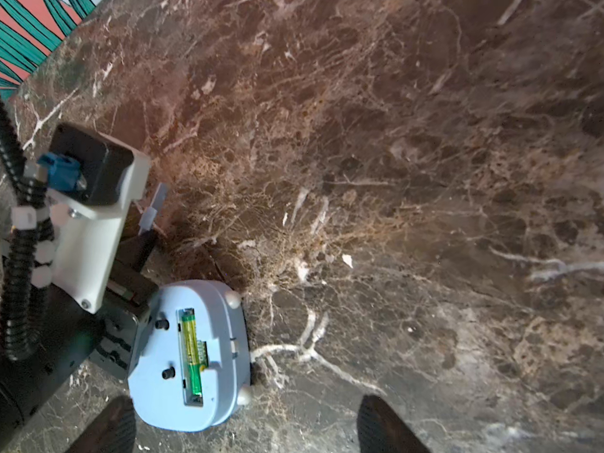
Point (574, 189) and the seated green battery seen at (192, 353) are 21.2 cm apart.
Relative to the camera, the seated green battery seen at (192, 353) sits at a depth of 19.7 cm.
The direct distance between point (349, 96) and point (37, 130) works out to 43.5 cm.
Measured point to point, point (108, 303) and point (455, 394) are 18.9 cm apart.
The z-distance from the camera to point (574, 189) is 16.9 cm.
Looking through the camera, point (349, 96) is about 21.4 cm away.
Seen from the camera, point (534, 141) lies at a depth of 17.6 cm.
